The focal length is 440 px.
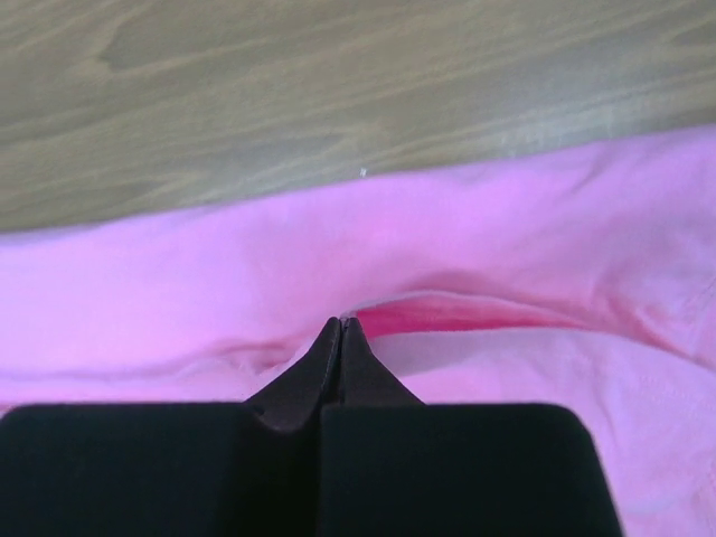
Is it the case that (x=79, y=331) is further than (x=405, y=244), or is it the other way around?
(x=79, y=331)

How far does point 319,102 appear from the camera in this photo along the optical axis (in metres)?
0.214

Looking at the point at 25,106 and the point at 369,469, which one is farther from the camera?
the point at 25,106

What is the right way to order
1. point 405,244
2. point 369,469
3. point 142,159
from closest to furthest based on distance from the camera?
point 369,469
point 405,244
point 142,159

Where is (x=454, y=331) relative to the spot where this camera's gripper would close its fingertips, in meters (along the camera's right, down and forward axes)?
(0.050, 0.009, 0.055)

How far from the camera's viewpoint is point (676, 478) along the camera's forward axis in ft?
0.638

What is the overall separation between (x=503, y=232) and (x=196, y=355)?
17.5cm

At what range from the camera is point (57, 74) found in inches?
9.44

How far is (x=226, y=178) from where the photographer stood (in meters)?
0.230

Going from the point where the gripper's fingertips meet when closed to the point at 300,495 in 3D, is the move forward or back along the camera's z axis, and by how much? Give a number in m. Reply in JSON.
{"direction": "back", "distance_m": 0.091}

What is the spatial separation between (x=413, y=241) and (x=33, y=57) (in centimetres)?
23.5

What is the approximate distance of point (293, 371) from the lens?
9.8 centimetres

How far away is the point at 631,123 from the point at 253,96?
0.577 feet

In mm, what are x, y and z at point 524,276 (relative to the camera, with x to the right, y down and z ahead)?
(70, 3, 190)

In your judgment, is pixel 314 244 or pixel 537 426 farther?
pixel 314 244

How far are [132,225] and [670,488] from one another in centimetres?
29.2

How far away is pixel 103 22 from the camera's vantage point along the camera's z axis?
0.752ft

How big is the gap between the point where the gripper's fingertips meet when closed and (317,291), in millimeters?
68

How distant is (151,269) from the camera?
0.777 ft

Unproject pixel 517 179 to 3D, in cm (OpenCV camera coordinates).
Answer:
(6.4, -3.7, 17.9)

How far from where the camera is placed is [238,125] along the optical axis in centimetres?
22.4

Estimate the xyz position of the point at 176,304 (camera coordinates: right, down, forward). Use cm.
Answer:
(-10.1, 1.9, 23.8)

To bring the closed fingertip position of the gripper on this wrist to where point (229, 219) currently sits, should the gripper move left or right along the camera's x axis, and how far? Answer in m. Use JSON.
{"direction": "left", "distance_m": 0.059}

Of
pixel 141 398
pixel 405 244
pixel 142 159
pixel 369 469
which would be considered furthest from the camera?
pixel 141 398

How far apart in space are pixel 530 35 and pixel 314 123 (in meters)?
0.105

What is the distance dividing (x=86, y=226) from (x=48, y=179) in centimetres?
3.9

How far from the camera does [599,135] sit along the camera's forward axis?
192 mm
